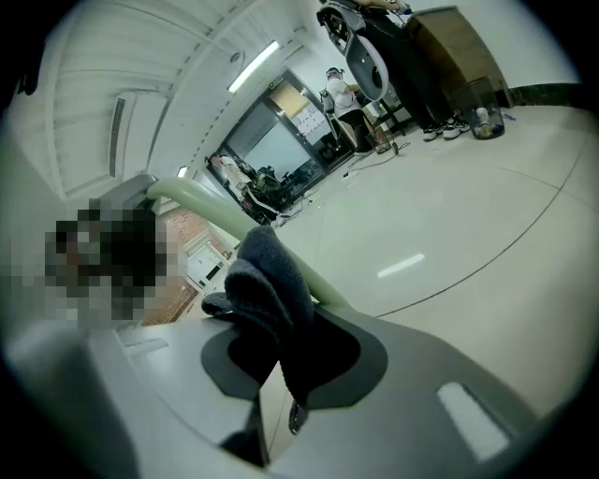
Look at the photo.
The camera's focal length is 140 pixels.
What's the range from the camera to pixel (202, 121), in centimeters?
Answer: 228.5
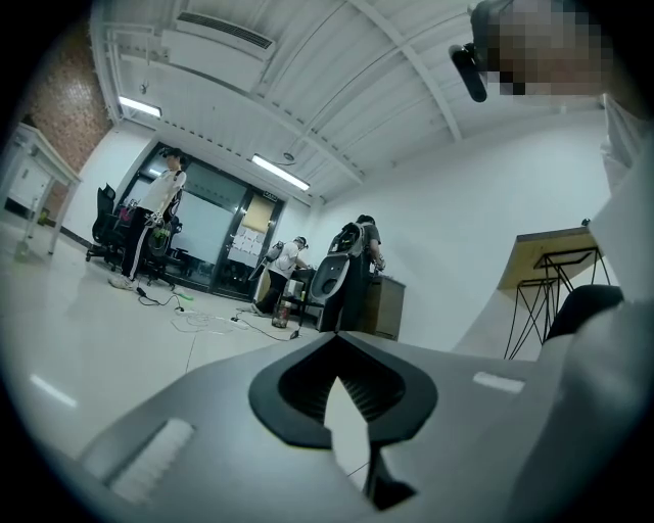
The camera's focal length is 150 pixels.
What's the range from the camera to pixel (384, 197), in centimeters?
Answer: 224.3
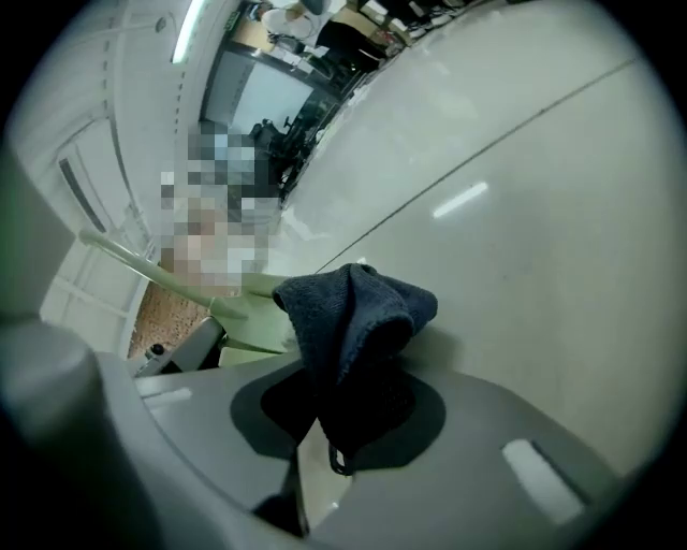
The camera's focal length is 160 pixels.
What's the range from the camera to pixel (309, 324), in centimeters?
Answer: 7.7
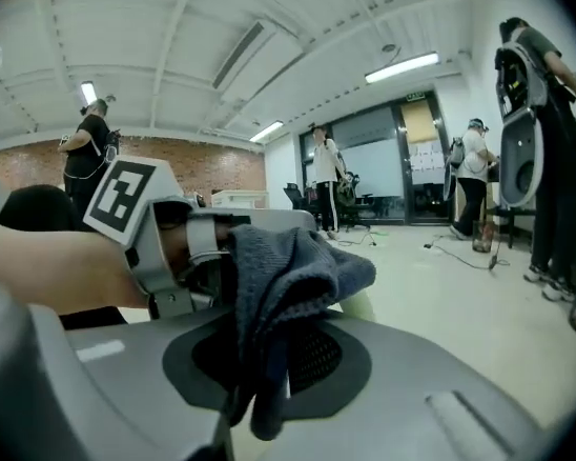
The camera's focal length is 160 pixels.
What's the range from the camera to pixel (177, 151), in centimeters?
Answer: 297.5
